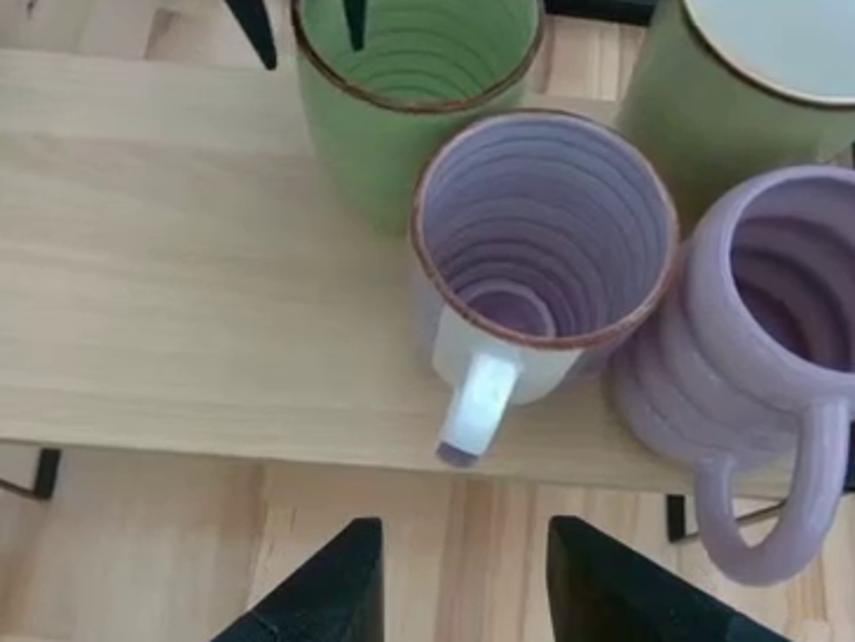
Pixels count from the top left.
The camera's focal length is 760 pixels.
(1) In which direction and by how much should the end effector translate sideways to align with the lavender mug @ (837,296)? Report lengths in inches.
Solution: 6 in to the right
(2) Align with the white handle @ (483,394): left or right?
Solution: right
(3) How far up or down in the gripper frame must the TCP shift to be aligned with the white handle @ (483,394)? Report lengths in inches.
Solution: 1 in down
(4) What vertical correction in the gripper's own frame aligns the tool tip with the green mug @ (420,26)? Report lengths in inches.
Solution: 4 in up
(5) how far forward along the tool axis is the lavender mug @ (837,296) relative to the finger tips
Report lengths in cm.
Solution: 18 cm
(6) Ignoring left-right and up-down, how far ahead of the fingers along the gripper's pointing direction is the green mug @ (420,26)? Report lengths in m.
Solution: 0.22 m
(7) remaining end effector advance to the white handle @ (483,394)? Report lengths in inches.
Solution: 5 in
